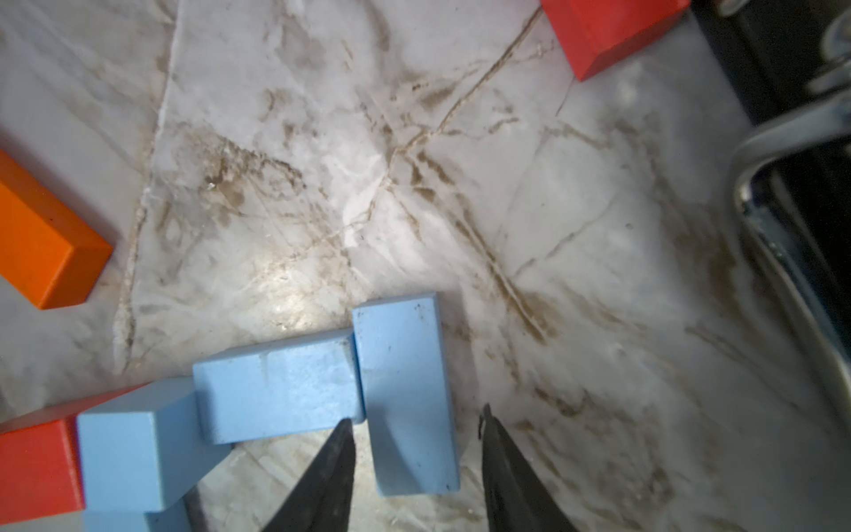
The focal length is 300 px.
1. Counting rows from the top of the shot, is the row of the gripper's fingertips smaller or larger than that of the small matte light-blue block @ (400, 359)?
larger
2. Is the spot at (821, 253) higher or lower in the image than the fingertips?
higher
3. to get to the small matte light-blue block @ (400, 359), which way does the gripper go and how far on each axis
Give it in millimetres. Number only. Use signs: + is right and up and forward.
[-7, 18, 12]
